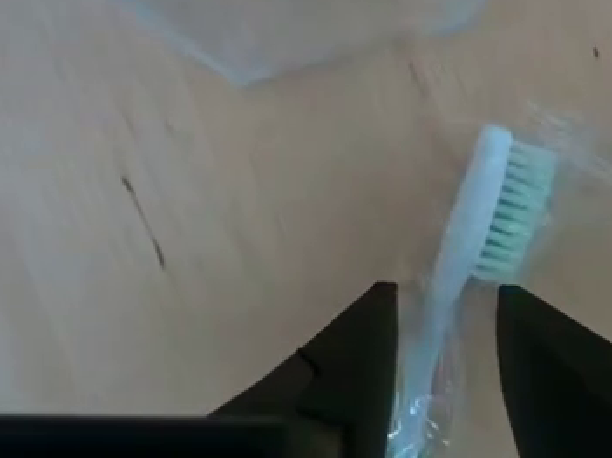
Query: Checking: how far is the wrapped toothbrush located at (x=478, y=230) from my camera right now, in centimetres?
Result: Close to 11.2 cm.
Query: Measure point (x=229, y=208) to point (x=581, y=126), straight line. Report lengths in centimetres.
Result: That's roughly 7.6 cm.
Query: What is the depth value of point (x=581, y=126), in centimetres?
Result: Its depth is about 11.1 cm.
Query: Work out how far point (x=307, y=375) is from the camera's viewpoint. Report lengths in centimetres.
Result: Roughly 6.9 cm.
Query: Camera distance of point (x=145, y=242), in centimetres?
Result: Roughly 12.5 cm.
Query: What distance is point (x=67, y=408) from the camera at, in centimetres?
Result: Approximately 13.0 cm.
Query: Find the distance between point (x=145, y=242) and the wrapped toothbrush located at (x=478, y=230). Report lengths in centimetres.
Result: Just about 7.0 cm.
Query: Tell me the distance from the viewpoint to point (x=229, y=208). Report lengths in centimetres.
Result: Its depth is about 12.2 cm.
